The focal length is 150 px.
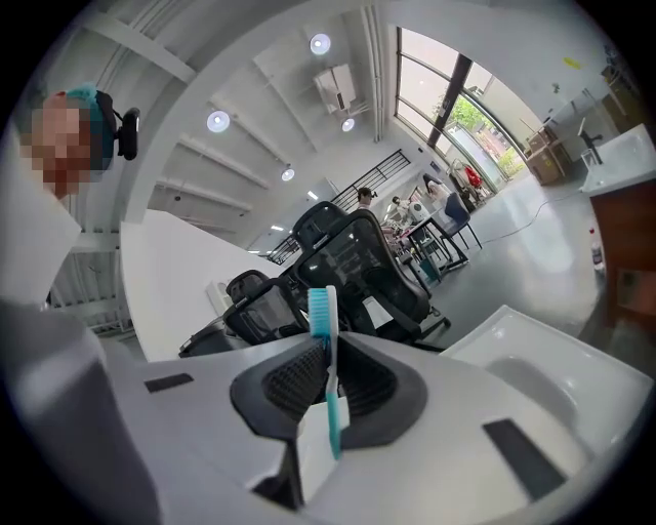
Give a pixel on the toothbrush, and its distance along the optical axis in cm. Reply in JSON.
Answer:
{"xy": [333, 326], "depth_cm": 9.8}

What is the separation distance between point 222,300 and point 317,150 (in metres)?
6.658

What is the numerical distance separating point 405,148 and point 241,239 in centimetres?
838.2

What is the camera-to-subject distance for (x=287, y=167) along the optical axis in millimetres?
6018

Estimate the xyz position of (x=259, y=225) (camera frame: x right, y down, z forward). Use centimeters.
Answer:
(-333.7, -159.6, 670.2)

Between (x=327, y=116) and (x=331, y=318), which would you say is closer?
(x=331, y=318)

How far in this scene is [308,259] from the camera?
79.5 centimetres

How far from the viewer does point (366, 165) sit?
593.8cm

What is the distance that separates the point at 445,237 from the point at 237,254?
4338mm

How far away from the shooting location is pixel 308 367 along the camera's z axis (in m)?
0.083

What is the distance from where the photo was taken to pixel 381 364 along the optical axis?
0.066 metres

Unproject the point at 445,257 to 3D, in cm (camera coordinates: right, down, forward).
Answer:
(173.6, -2.7, 208.6)

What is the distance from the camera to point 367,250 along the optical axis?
2.401 ft

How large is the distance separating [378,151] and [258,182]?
5230 mm

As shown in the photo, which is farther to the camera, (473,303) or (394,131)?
(394,131)

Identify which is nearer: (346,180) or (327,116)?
(327,116)

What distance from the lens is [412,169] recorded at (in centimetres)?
543.4

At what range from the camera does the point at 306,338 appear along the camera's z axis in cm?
9.3
